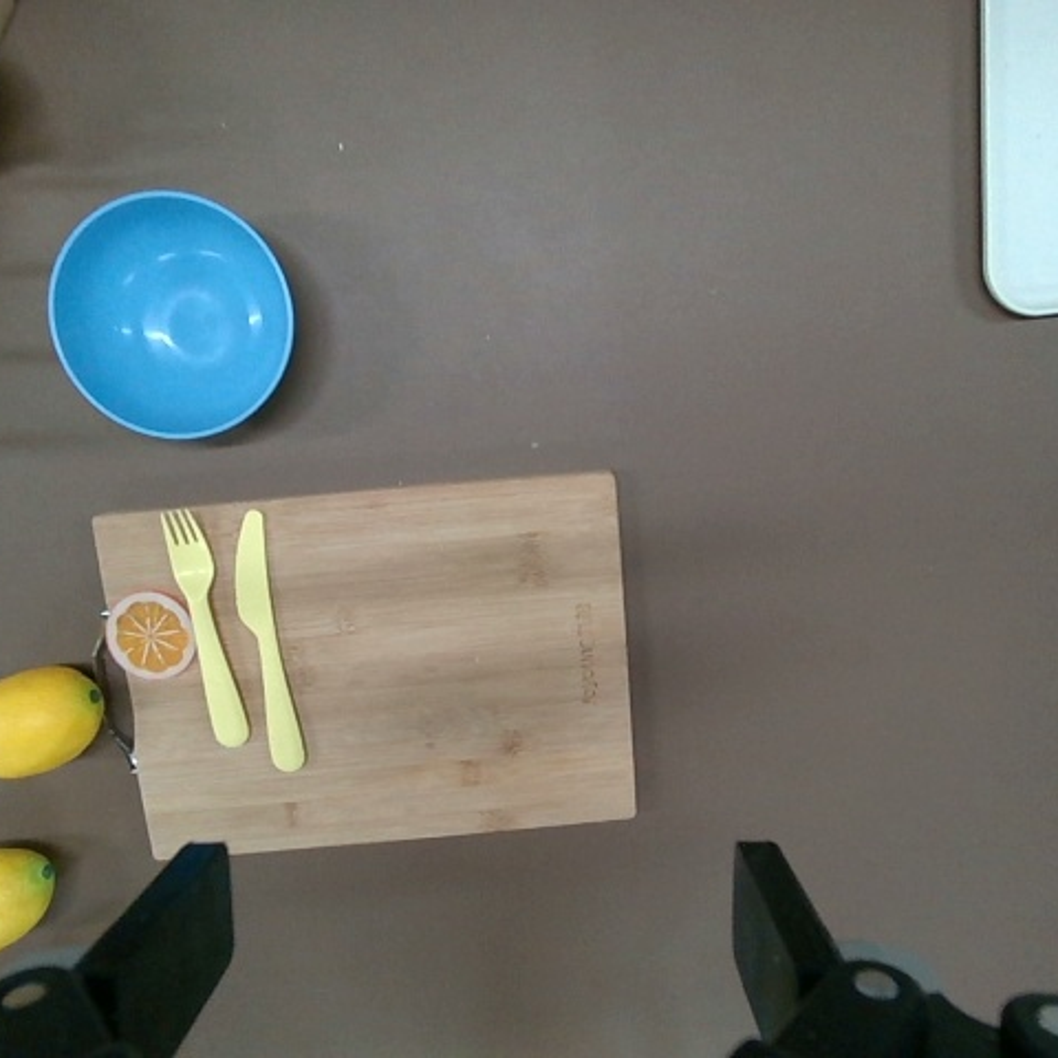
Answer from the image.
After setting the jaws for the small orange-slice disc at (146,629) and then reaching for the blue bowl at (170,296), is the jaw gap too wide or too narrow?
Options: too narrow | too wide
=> too narrow
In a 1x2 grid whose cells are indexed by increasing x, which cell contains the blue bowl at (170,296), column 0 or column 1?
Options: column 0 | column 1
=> column 0
